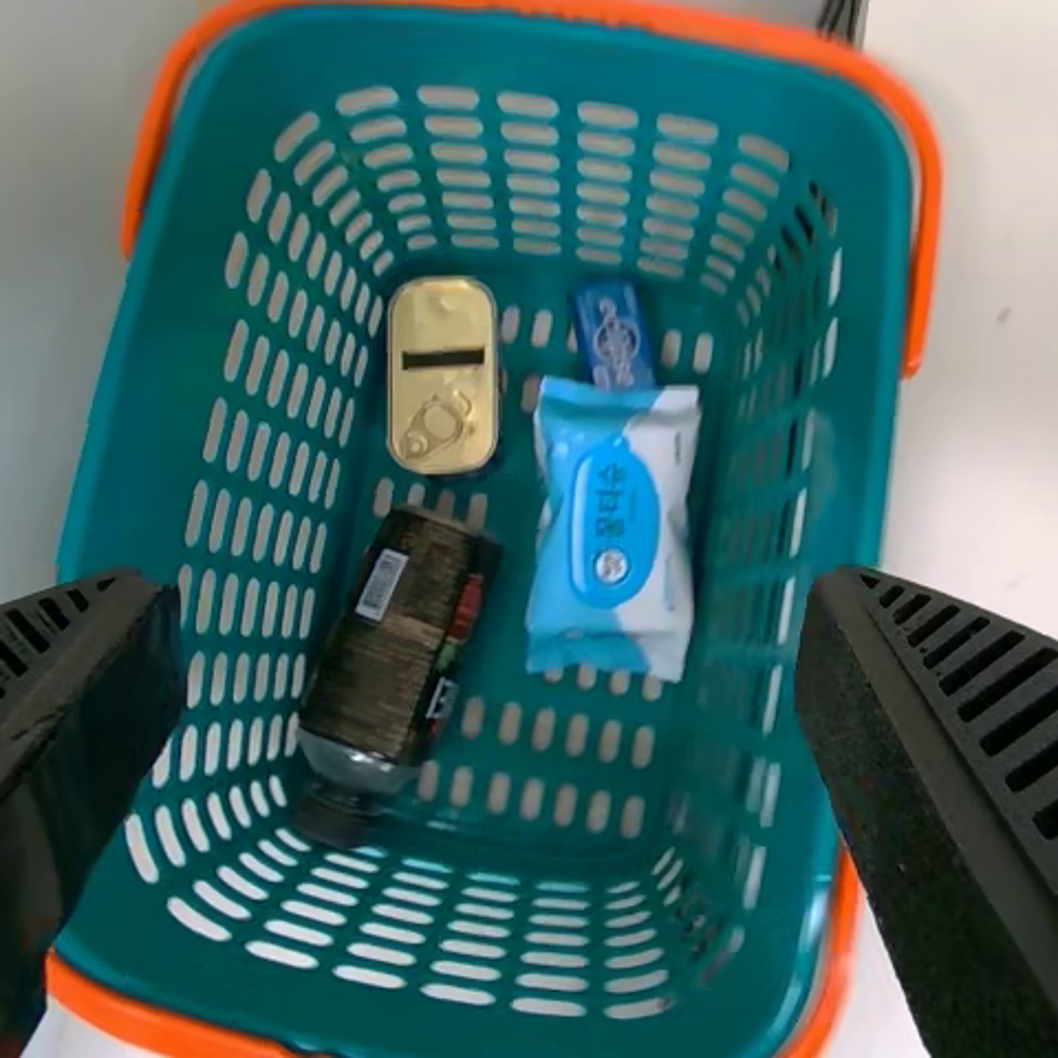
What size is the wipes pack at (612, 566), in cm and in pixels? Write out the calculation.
Physical span ≈ 14.3 cm
Edge pixels: (608, 668), (620, 391)
Apparent span = √((620 − 608)² + (668 − 391)²) = 277 px
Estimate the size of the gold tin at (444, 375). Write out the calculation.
Physical span ≈ 10.1 cm
Edge pixels: (444, 278), (444, 472)
Apparent span = 472 − 278 = 194 px
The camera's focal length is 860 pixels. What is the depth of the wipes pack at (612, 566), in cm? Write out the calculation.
Depth = focal length × physical span ÷ apparent span = 860 × 14.3 ÷ 277 = 44.4 cm
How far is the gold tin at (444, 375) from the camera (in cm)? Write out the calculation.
Depth = focal length × physical span ÷ apparent span = 860 × 10.1 ÷ 194 = 44.8 cm
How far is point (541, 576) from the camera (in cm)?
42.7
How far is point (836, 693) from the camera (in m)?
0.103
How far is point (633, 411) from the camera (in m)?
0.441
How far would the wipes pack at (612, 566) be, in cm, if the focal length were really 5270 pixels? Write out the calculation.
Depth = focal length × physical span ÷ apparent span = 5270 × 14.3 ÷ 277 = 272.1 cm
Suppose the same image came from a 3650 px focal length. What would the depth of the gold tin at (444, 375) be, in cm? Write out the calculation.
Depth = focal length × physical span ÷ apparent span = 3650 × 10.1 ÷ 194 = 190.0 cm
